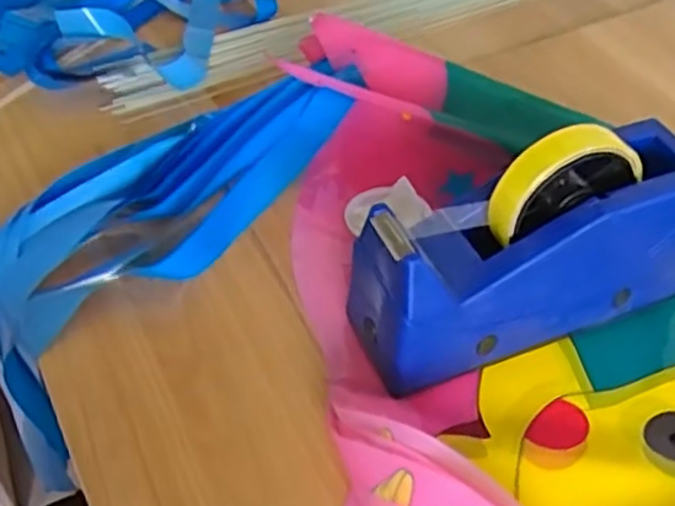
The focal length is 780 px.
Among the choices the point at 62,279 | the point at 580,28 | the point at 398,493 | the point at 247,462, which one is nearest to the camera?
the point at 398,493

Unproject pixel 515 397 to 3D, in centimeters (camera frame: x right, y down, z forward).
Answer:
(10.0, 8.1, 43.6)

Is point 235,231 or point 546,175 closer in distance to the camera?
point 546,175

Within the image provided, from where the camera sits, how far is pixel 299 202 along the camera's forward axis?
55.4 cm

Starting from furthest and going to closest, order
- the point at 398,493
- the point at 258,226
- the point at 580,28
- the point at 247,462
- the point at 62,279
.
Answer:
the point at 580,28
the point at 258,226
the point at 62,279
the point at 247,462
the point at 398,493

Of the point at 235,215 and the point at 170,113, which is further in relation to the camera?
the point at 170,113

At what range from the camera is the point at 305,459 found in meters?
0.415

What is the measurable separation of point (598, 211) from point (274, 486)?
0.718ft

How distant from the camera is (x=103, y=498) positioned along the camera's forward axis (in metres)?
0.396

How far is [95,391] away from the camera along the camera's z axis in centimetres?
43.8

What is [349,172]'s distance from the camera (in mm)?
569

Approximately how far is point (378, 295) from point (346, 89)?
0.187 metres

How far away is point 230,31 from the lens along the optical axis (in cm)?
72.2

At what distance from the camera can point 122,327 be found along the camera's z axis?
47.2 cm

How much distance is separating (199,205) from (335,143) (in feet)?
0.356

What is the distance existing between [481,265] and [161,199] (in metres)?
0.236

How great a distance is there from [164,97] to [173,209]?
150mm

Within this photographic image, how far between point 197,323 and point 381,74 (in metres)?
0.232

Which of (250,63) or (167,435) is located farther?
(250,63)

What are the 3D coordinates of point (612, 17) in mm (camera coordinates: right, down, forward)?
(261, -223, 734)

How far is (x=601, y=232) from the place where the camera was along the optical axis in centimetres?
40.9

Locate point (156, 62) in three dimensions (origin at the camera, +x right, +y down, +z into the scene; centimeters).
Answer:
(-15.8, -16.7, 68.9)

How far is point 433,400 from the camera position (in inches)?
16.85
